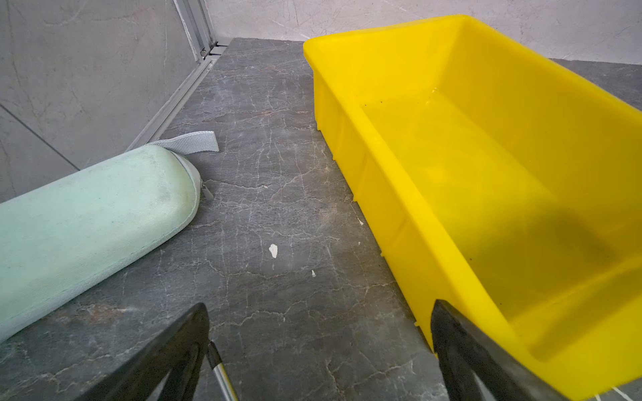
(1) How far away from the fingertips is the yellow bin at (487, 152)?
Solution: about 0.224 meters
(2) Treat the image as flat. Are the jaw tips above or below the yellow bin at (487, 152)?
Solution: below
